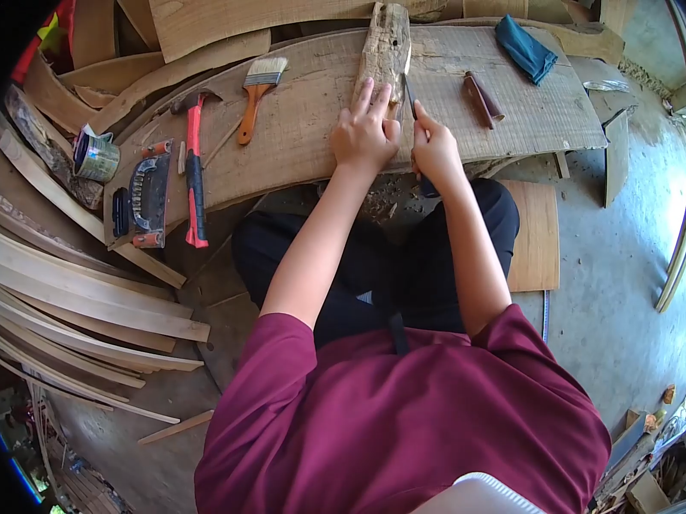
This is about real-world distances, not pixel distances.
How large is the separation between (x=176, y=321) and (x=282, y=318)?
0.558 m

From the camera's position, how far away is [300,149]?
407 millimetres

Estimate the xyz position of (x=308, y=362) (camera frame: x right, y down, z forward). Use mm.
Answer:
(-45, 130, 305)

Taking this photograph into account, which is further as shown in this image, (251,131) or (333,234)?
(251,131)

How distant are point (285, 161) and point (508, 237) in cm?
43.3

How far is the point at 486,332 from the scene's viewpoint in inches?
11.99

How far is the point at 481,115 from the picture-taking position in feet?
1.192

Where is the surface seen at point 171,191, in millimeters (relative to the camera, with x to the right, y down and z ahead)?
(-346, -133, 437)

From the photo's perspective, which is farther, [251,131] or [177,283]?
[177,283]

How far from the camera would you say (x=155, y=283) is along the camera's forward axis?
2.223 feet

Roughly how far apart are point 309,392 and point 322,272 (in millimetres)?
153

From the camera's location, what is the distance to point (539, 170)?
644 millimetres

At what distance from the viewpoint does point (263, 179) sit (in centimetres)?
41.9

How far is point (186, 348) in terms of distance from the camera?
2.476 feet

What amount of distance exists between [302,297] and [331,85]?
1.185 feet

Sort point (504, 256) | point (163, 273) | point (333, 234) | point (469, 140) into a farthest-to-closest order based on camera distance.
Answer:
point (163, 273)
point (504, 256)
point (469, 140)
point (333, 234)

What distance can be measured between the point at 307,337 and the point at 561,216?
0.847m

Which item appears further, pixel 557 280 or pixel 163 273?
pixel 163 273

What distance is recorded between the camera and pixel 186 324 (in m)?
0.688

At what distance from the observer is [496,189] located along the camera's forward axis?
1.469 ft

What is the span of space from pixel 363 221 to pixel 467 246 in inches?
15.80

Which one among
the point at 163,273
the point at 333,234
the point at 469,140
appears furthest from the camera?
the point at 163,273

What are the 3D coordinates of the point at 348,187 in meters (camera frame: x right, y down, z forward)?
(0.006, -0.093, 0.342)
